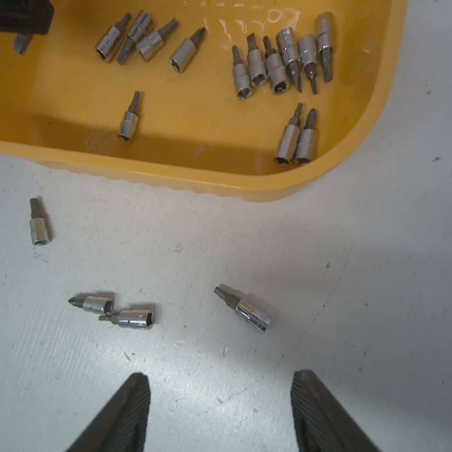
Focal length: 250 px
By how much, and which way, is the shallow yellow plastic storage box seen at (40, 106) off to the side of the gripper?
[A] left 130 mm [B] right 130 mm
[A] left 130 mm
up or down, tool frame, gripper line to the shallow yellow plastic storage box, how far
[A] down 82 mm [B] up 82 mm
[B] up 82 mm
How far forward along the approach axis does the shallow yellow plastic storage box sit relative to the gripper's fingertips?
[A] 157 mm [B] 82 mm
[A] 157 mm
